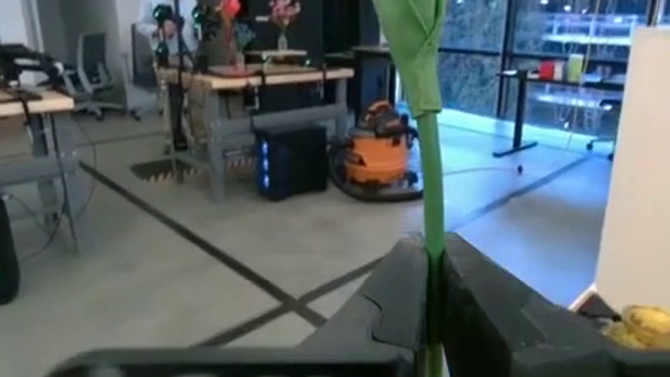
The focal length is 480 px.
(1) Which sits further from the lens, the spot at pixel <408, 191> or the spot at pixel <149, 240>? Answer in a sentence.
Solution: Given the spot at pixel <149, 240> and the spot at pixel <408, 191>, the farther one from the lens is the spot at pixel <408, 191>.
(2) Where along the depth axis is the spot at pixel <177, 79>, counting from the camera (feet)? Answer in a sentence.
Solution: The z-distance from the camera to the spot at pixel <177, 79> is 11.6 feet.
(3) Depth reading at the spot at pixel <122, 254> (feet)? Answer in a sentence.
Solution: The spot at pixel <122, 254> lies at roughly 9.1 feet from the camera.
